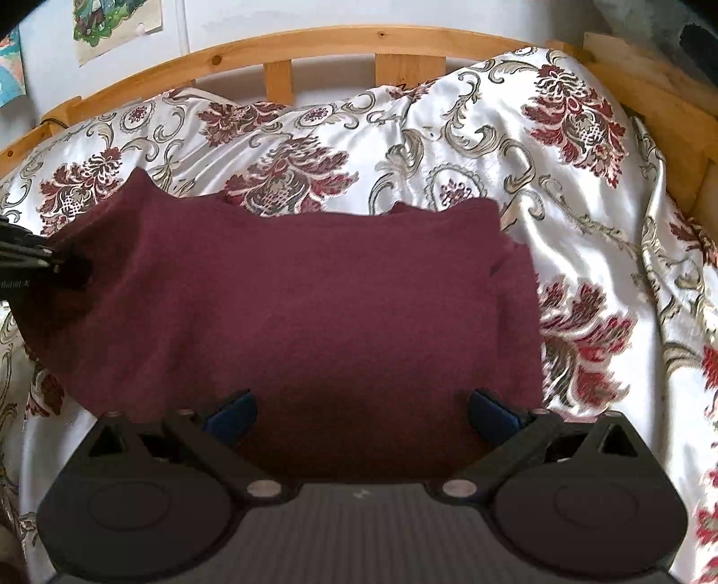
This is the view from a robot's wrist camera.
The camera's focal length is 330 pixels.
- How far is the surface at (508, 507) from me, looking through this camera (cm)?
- 4.8 cm
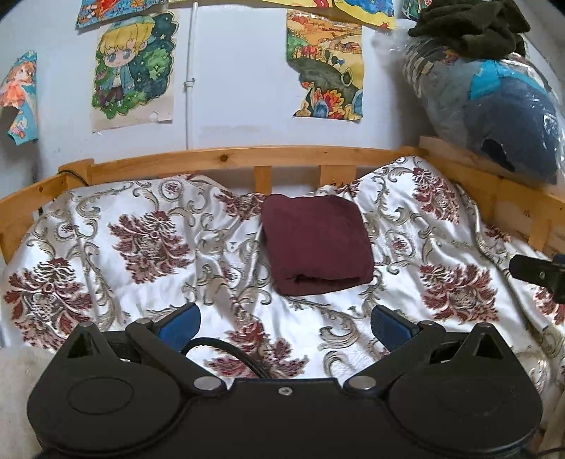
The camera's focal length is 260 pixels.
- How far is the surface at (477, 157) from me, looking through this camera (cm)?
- 58.0 cm
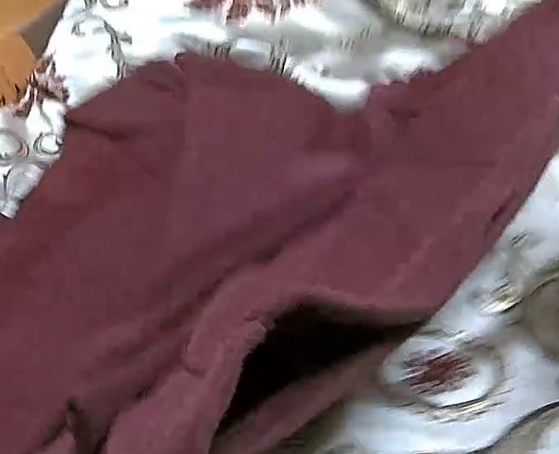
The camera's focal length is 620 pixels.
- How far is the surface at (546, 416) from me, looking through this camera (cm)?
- 28.9 cm
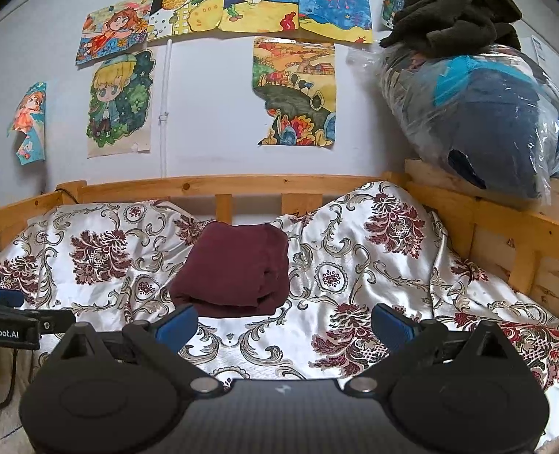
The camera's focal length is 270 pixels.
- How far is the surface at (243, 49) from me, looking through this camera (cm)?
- 71.5 cm
